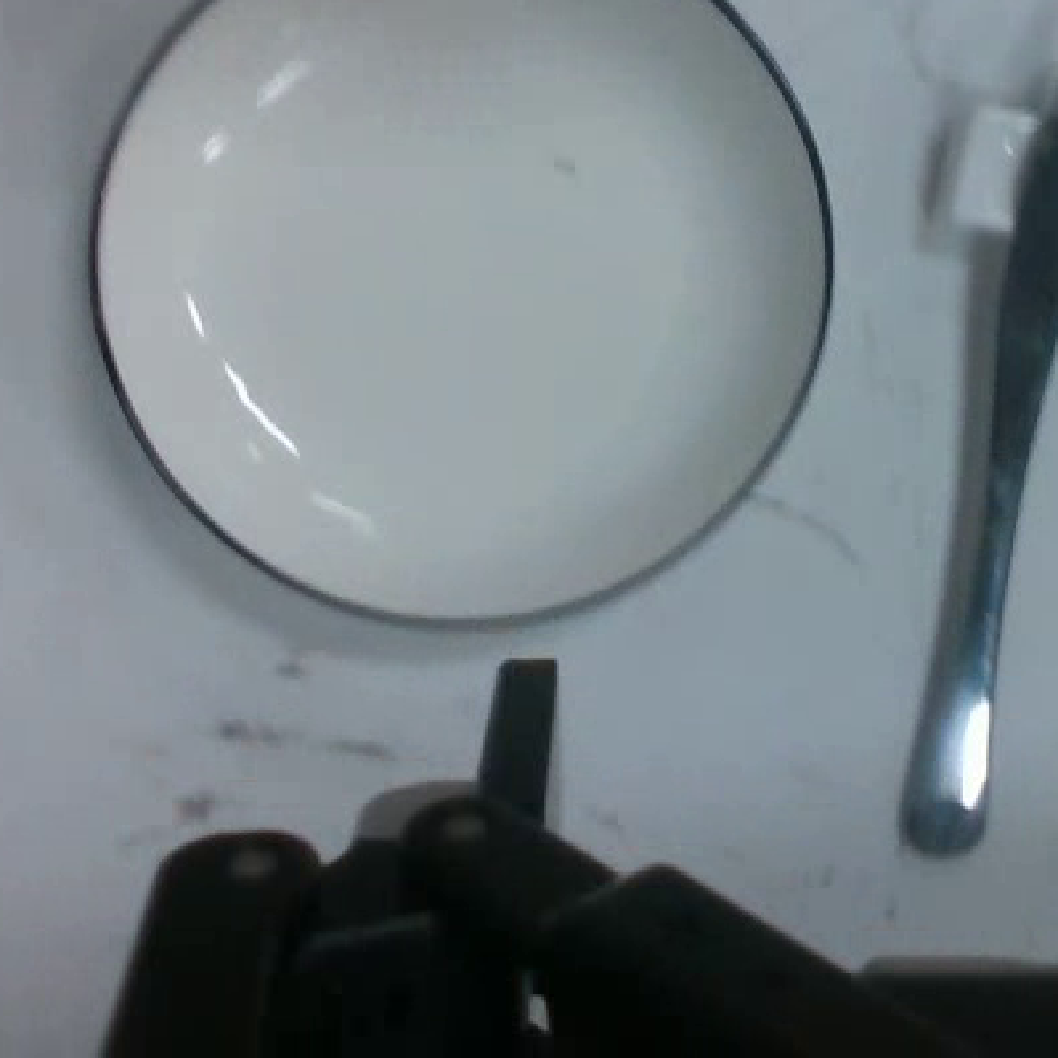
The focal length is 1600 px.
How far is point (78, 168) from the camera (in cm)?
41.4
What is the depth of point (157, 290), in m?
0.40
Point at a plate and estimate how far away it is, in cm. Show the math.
Pixel: (454, 263)
Edges: (91, 257), (833, 257)
Size in the image = 833 − 91 = 742 px
True size ≈ 18.3 cm
Distance = focal length × true size ÷ size in the image = 1600 × 18.3 ÷ 742 = 39.5 cm
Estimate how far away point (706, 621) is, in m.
0.42
